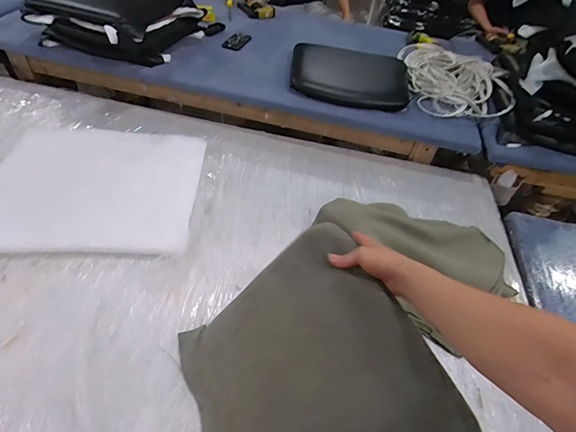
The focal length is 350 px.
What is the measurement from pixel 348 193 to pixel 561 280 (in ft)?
2.129

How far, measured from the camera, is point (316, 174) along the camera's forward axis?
1224 millimetres

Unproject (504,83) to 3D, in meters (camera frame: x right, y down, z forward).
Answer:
(0.844, -0.516, 1.406)

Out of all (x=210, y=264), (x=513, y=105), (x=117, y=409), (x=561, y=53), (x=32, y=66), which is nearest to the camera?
(x=117, y=409)

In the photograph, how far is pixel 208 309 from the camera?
844mm

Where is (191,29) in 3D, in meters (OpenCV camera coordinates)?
(-0.412, -0.793, 1.496)

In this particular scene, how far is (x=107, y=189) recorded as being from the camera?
3.383 ft

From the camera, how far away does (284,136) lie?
4.499 ft

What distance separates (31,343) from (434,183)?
1.237 metres

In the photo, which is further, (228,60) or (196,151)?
(228,60)

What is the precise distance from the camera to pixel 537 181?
4.246ft

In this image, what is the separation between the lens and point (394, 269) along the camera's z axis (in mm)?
533

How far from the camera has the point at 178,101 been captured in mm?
1416

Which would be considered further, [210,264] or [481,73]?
[481,73]

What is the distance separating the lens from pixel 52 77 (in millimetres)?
1449

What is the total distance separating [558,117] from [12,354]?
163.7 cm

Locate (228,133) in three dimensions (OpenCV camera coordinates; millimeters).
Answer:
(-222, -308, 1321)

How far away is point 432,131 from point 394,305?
3.018ft

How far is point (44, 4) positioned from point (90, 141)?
1.818ft

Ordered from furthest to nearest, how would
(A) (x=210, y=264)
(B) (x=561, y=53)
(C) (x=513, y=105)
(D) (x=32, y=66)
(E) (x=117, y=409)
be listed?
(D) (x=32, y=66) > (C) (x=513, y=105) > (B) (x=561, y=53) > (A) (x=210, y=264) > (E) (x=117, y=409)

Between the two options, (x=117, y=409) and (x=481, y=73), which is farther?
(x=481, y=73)

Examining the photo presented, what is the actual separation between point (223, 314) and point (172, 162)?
61.4cm

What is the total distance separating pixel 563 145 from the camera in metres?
1.232
